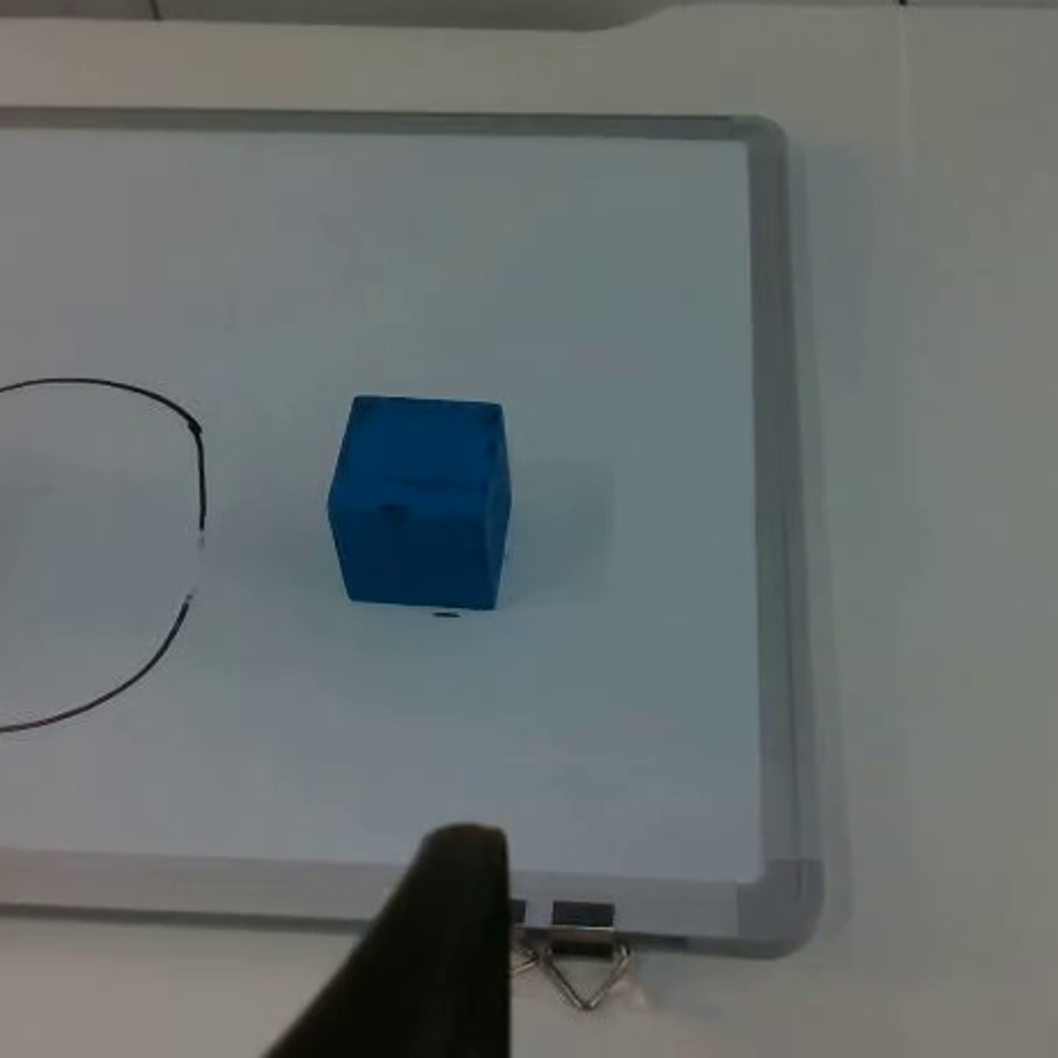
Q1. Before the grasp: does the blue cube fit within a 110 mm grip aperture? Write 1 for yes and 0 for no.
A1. 1

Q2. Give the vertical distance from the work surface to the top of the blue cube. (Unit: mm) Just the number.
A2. 58

